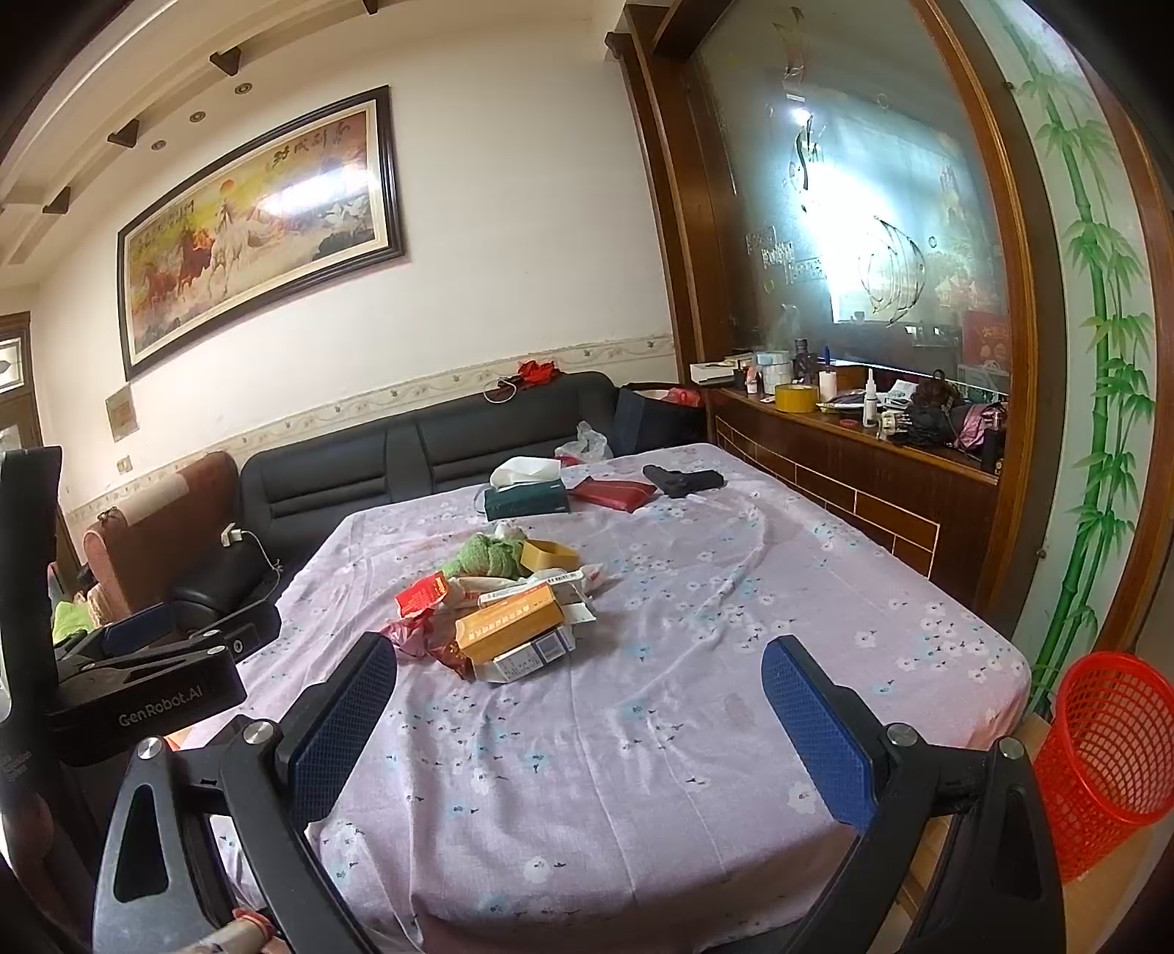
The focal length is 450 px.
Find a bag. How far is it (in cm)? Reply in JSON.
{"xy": [650, 422], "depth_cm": 160.3}
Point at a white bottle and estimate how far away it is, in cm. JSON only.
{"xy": [870, 385], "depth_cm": 71.9}
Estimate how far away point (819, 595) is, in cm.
46.4
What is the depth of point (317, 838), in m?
0.242
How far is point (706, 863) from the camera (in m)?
0.218
